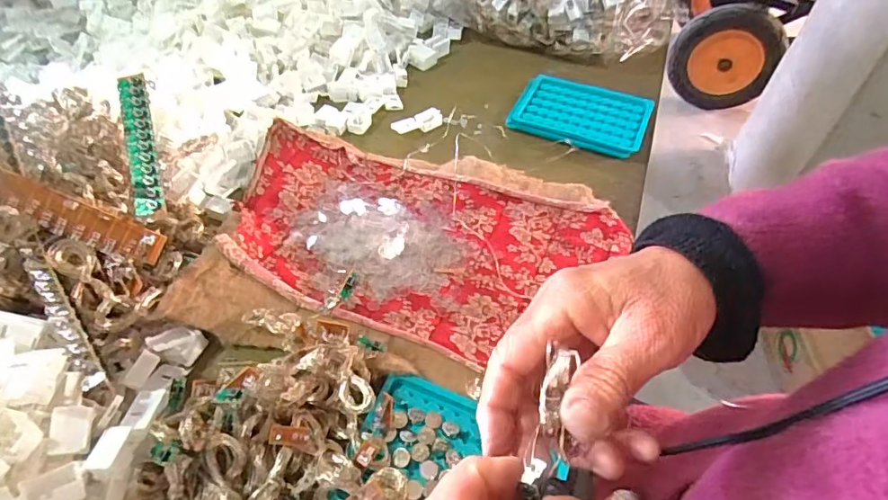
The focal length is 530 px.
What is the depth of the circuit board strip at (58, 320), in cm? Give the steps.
Edges: (26, 248), (97, 387)
True size ≈ 9.4 cm
Size in the image = √((97 - 26)² + (387 - 248)²) = 156 px
Depth = focal length × true size / size in the image = 530 × 9.4 / 156 = 31.9 cm
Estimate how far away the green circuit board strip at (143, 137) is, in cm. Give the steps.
Edges: (132, 75), (150, 216)
True size ≈ 11.0 cm
Size in the image = √((150 - 132)² + (216 - 75)²) = 142 px
Depth = focal length × true size / size in the image = 530 × 11.0 / 142 = 41.1 cm
